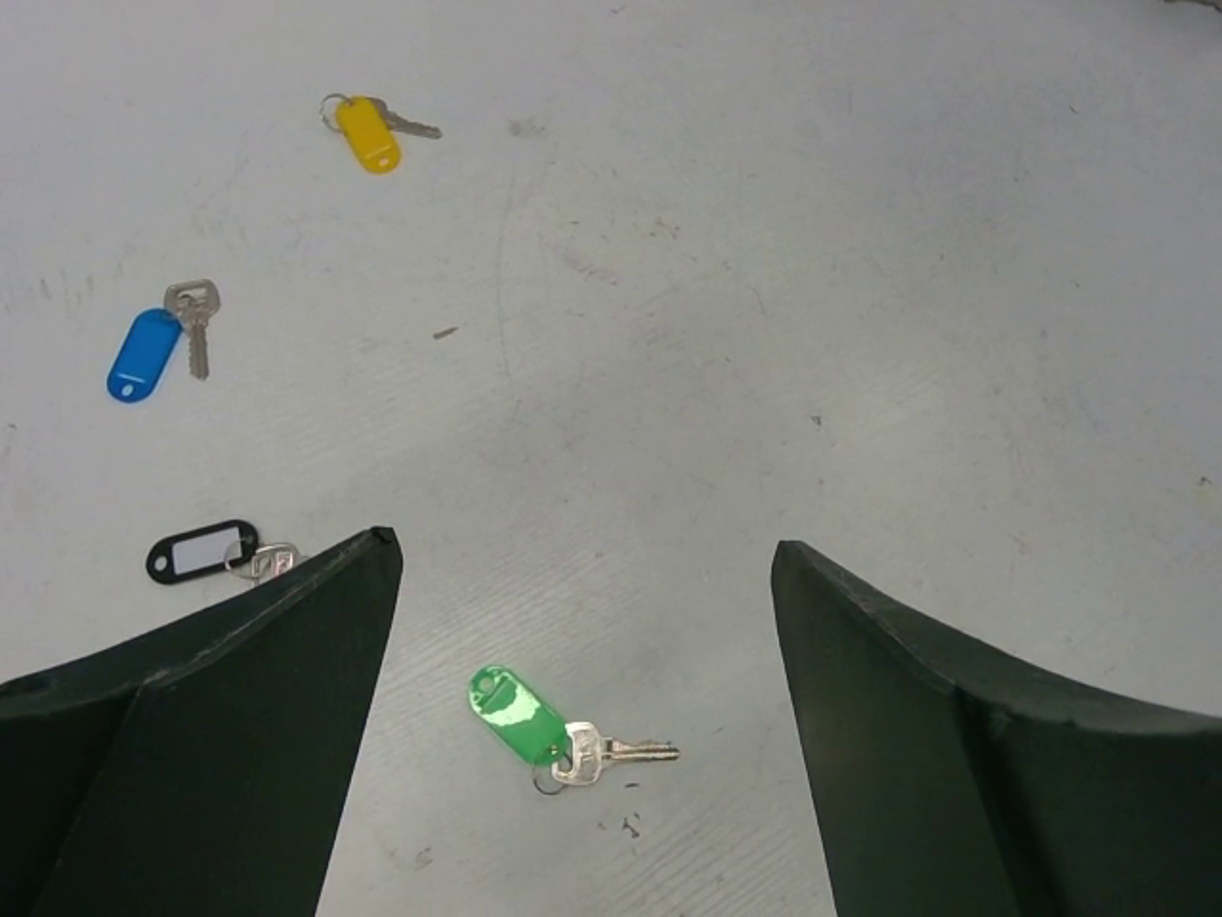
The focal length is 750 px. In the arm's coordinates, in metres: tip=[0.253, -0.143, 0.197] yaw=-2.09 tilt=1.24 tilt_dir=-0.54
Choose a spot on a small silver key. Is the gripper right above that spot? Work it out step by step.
Small silver key: pixel (592, 753)
Going straight down, the gripper lands at: (576, 655)
Offset right in the image ≈ 0.008 m
Offset up in the image ≈ -0.039 m
Image right, in the arm's axes = (cos(yaw), sin(yaw)) = (cos(-2.09), sin(-2.09)) = (-0.496, -0.868)
Image up, in the arm's axes = (-sin(yaw), cos(yaw)) = (0.868, -0.496)
Move = offset right × image right + offset up × image up = 0.008 × (-0.496, -0.868) + (-0.039) × (0.868, -0.496) = (-0.038, 0.012) m
Goal = tip + move = (0.253, -0.143) + (-0.038, 0.012) = (0.215, -0.131) m
Length of the move = √((-0.038)² + 0.012²) = 0.040 m
Lined up (within 0.02 m)? 0.040 ≥ 0.02, so no
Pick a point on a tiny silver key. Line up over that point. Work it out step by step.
Tiny silver key: pixel (193, 304)
Going straight down, the gripper lands at: (576, 655)
Offset right in the image ≈ -0.191 m
Offset up in the image ≈ 0.163 m
Image right, in the arm's axes = (cos(yaw), sin(yaw)) = (cos(-2.09), sin(-2.09)) = (-0.496, -0.868)
Image up, in the arm's axes = (-sin(yaw), cos(yaw)) = (0.868, -0.496)
Move = offset right × image right + offset up × image up = -0.191 × (-0.496, -0.868) + 0.163 × (0.868, -0.496) = (0.236, 0.085) m
Goal = tip + move = (0.253, -0.143) + (0.236, 0.085) = (0.489, -0.058) m
Length of the move = √(0.236² + 0.085²) = 0.251 m
Already lined up (within 0.02 m)? 0.251 ≥ 0.02, so no
